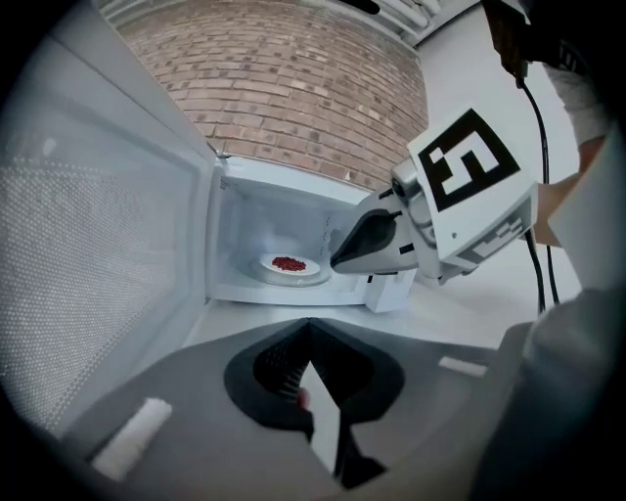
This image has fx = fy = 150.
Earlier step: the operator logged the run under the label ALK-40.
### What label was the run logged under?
The run was logged under the label ALK-40.

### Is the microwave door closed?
No, it is open.

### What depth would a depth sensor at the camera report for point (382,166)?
about 602 millimetres

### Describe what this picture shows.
A wrist or gripper camera looks at an open white microwave holding a plate of small red items, with another gripper bearing a black-and-white marker to the right and a brick wall behind.

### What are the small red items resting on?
The small red items are on a white plate.

